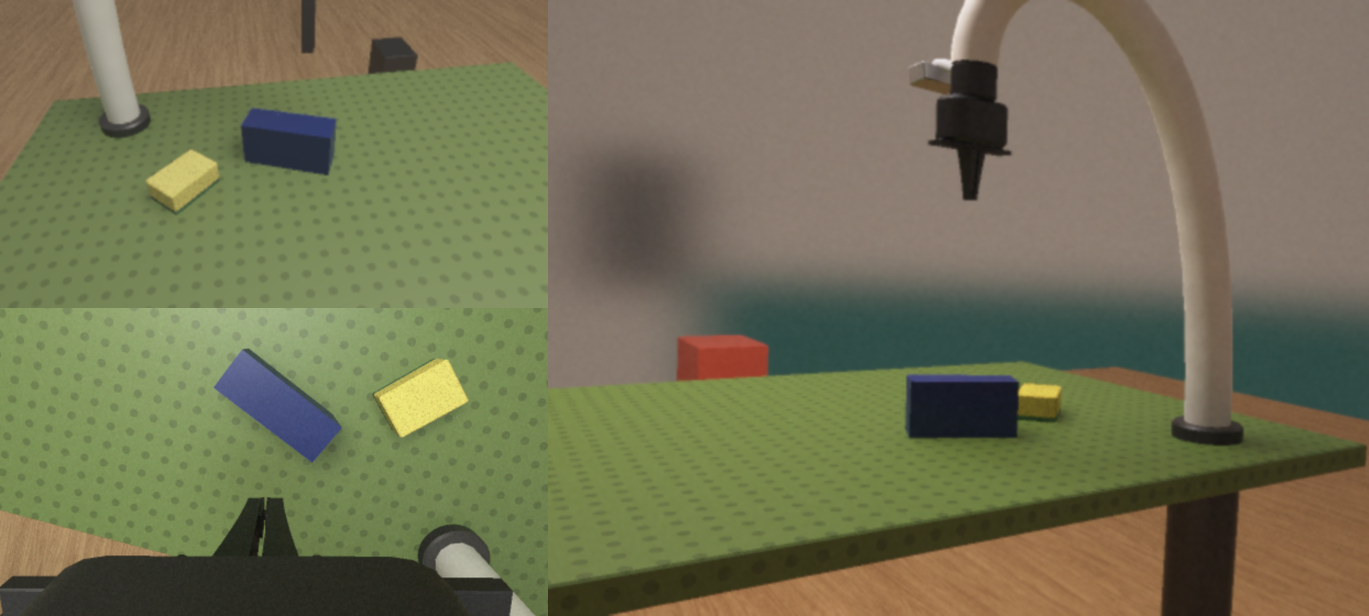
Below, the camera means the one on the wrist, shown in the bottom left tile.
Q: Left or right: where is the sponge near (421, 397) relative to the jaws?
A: I'd say right.
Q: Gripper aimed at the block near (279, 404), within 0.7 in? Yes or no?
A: yes
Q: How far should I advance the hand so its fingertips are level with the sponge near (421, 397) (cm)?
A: About 25.9 cm.
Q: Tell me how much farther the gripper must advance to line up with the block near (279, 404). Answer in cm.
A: The block near (279, 404) is 22.4 cm ahead.
